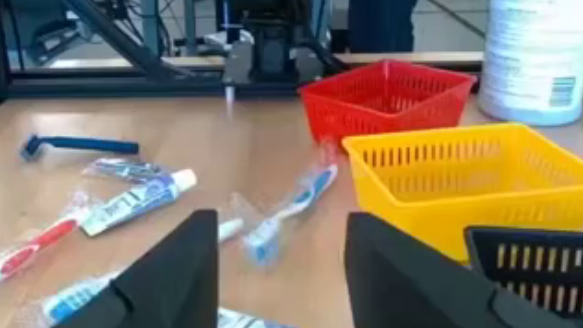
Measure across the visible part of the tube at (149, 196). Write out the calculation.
Actual size ≈ 10.2 cm
Edges: (81, 227), (194, 176)
Size in the image = √((194 - 81)² + (227 - 176)²) = 124 px
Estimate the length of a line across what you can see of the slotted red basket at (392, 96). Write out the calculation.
Actual size ≈ 16.7 cm
Edges: (307, 113), (472, 83)
Size in the image = √((472 - 307)² + (113 - 83)²) = 168 px
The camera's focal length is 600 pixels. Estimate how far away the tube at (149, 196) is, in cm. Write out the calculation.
Depth = focal length · actual size / size in the image = 600 · 10.2 / 124 = 49.4 cm
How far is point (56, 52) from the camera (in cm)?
87.7
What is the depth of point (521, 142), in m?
0.475
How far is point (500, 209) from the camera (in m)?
0.372
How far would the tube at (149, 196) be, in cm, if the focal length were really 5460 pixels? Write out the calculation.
Depth = focal length · actual size / size in the image = 5460 · 10.2 / 124 = 449.1 cm
